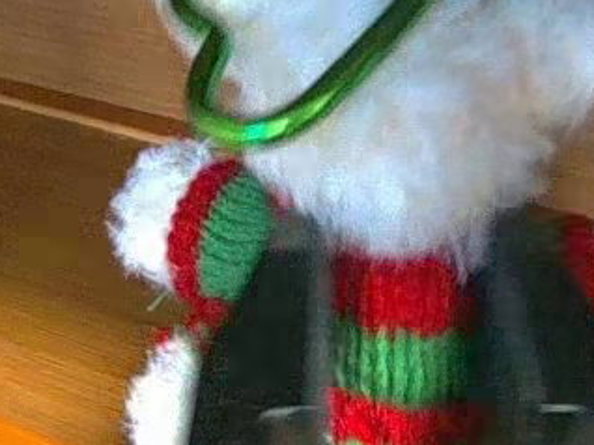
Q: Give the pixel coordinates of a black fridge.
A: I can't see the black fridge here.
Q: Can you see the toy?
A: Yes
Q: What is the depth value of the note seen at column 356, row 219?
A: I can't spot any note.
